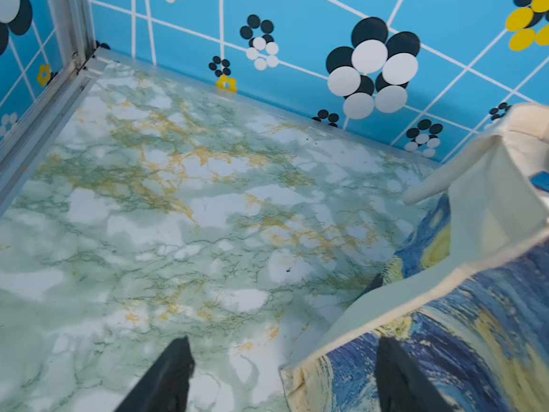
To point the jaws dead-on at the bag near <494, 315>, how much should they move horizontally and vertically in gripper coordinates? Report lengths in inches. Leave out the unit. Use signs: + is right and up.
[+4.8, -2.3]
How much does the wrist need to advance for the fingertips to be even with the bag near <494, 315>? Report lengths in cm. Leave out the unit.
6.4
